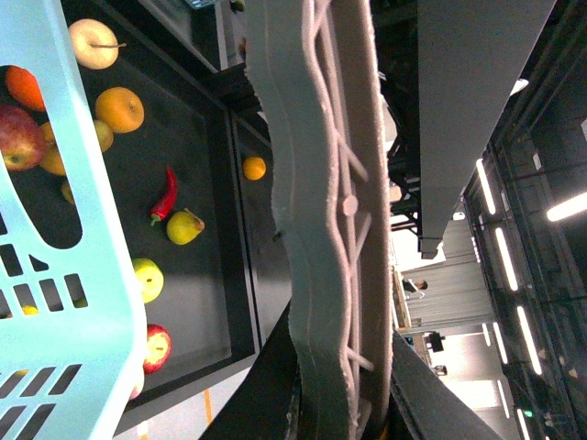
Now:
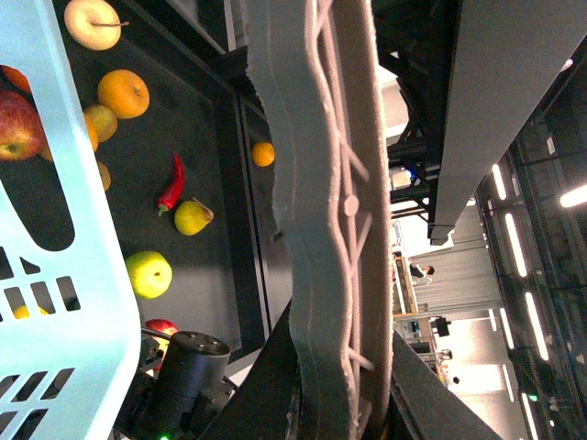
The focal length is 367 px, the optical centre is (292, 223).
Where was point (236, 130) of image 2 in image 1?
[227, 145]
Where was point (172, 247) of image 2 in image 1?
[164, 256]
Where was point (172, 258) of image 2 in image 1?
[164, 265]
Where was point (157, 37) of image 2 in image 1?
[152, 57]
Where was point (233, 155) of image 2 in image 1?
[224, 169]
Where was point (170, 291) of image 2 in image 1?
[161, 298]
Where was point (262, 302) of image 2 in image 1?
[252, 311]
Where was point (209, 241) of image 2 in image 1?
[200, 251]
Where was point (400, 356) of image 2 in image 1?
on the gripper
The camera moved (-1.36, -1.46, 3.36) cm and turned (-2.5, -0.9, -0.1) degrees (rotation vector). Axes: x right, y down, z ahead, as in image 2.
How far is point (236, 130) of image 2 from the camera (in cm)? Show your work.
In image 1: (227, 145)
Lens distortion: small
Corrected for the turn = (227, 145) rotated by (2.5, 0.9, 0.1) degrees = (232, 128)
Disparity in x = 232 − 236 = -4 px, too small to triangulate
Estimated depth ≈ 97.6 cm
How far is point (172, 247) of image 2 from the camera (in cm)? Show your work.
In image 1: (164, 256)
Lens distortion: small
Corrected for the turn = (164, 256) rotated by (2.5, 0.9, 0.1) degrees = (171, 240)
Disparity in y = 240 − 247 = -7 px, too small to triangulate
Estimated depth ≈ 73.2 cm
